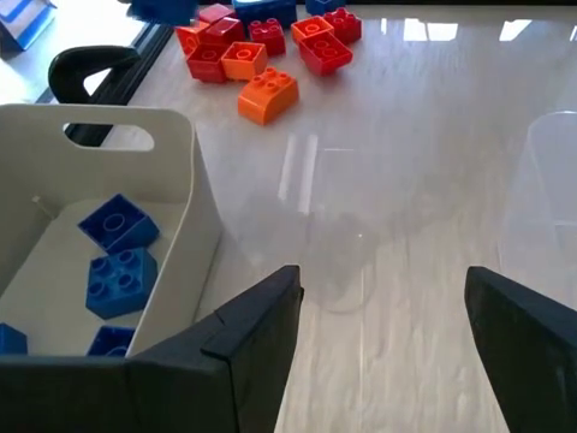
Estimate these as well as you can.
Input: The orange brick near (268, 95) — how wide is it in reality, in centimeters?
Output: 5.2
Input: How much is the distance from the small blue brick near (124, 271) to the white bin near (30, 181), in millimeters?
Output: 101
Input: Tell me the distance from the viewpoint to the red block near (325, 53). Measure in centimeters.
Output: 35.9
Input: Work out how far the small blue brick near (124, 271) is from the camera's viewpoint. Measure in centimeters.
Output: 22.2
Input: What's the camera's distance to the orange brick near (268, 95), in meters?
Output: 0.325
